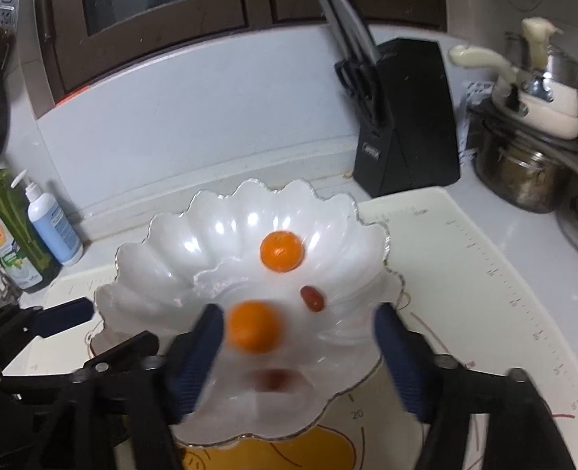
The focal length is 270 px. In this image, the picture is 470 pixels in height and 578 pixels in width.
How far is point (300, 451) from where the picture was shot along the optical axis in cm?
16.4

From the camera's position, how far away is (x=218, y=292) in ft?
0.954

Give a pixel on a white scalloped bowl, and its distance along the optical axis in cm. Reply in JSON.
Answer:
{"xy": [162, 267], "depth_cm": 29.9}

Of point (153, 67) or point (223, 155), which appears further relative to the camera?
point (223, 155)

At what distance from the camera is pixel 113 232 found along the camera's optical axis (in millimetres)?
418

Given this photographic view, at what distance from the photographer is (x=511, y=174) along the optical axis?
0.315m

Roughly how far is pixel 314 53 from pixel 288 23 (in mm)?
89

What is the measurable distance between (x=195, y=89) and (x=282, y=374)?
36.9 centimetres

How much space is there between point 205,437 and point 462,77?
548mm

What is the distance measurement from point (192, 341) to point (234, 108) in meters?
0.357

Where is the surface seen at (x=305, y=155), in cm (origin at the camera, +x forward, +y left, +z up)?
(43.1, -2.7, 12.8)

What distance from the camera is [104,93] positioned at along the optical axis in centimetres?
29.3

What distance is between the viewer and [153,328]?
0.813ft

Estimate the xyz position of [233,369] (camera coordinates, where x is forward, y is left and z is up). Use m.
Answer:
(0.220, 0.050, -0.119)

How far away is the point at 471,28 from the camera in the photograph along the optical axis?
32.1cm

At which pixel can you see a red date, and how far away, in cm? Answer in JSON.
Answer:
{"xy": [312, 299], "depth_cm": 25.1}

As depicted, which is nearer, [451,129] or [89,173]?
[451,129]

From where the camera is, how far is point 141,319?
24.7cm
